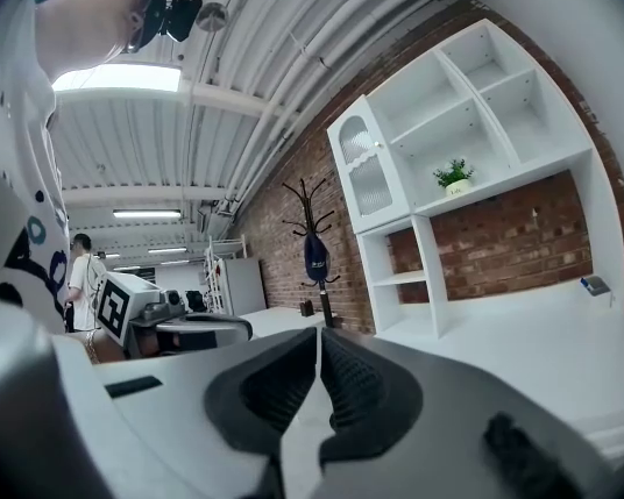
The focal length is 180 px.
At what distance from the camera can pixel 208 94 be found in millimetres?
1128

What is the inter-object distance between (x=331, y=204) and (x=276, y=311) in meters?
1.455

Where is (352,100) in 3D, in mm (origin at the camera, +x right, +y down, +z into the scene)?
(315, -1195, 1121)

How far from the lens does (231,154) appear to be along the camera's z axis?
2225mm

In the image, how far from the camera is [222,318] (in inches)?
8.15

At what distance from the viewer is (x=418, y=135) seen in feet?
1.939

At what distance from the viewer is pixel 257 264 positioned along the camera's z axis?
2.660 m

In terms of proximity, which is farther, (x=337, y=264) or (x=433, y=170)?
(x=337, y=264)

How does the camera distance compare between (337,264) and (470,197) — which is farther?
(337,264)

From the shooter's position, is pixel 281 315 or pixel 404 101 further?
pixel 281 315

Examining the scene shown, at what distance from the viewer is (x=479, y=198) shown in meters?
0.534

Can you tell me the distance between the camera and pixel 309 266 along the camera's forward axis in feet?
3.437

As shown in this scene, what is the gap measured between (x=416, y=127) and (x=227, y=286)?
258.5cm

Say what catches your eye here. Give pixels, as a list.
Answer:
- person (80, 278)

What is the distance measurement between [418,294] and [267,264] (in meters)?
2.087

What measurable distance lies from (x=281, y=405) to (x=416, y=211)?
28.19 inches

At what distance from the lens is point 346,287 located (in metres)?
1.348

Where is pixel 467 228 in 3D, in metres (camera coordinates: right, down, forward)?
(0.747, -0.096, 0.669)
